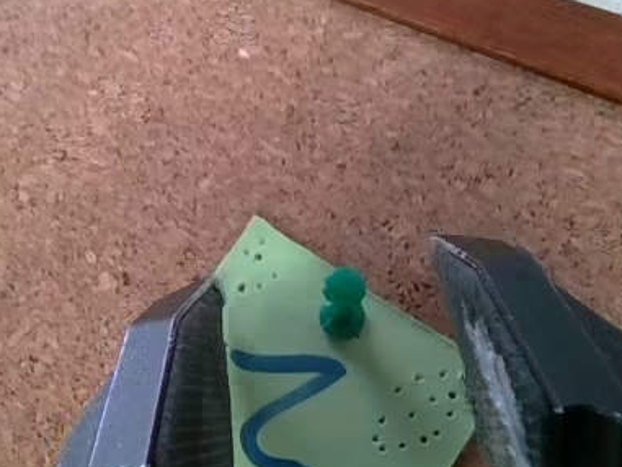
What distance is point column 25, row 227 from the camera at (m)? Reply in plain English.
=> Roughly 0.131 meters from the viewpoint.
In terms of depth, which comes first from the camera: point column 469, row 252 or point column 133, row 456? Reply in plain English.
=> It's point column 133, row 456.
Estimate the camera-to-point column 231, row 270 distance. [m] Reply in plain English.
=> It's roughly 0.122 meters from the lens.
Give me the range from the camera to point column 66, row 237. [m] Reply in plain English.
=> Around 0.129 meters.
